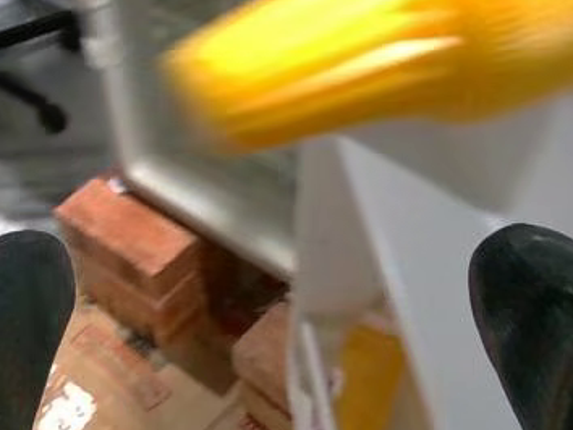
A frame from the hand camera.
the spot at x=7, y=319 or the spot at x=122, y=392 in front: The spot at x=7, y=319.
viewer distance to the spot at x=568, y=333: 8 centimeters.
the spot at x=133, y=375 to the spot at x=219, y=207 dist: 29 centimeters.
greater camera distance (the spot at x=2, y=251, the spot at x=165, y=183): The spot at x=165, y=183.
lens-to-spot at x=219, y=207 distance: 86 centimeters.
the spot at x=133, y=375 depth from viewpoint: 94 centimeters.
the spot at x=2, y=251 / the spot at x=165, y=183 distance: 82 centimeters.
